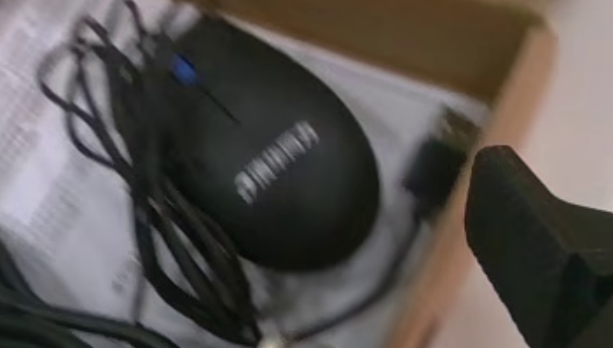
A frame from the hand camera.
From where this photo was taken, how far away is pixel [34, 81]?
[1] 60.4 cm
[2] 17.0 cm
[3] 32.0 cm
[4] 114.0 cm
3
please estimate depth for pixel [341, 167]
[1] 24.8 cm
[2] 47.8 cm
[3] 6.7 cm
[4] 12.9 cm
1
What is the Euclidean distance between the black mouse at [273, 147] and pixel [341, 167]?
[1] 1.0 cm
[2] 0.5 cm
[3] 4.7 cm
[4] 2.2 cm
4
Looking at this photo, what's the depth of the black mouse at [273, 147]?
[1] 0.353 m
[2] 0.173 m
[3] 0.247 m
3
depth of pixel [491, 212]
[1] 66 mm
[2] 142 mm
2
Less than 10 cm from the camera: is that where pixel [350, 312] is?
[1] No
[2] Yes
1
